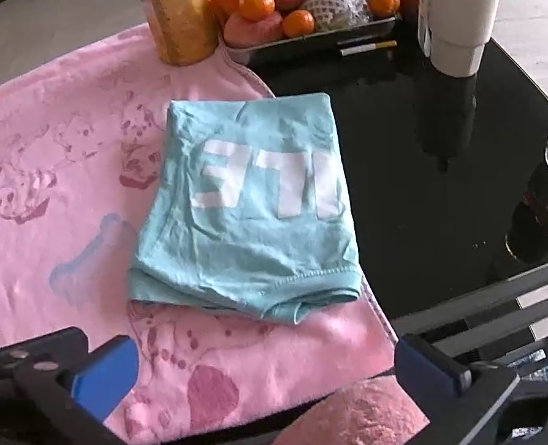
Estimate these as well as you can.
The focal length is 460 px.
<question>Does the camera see the pink towel at (x=14, y=201) from a shorter distance than pixel (x=399, y=252)?</question>
<answer>No.</answer>
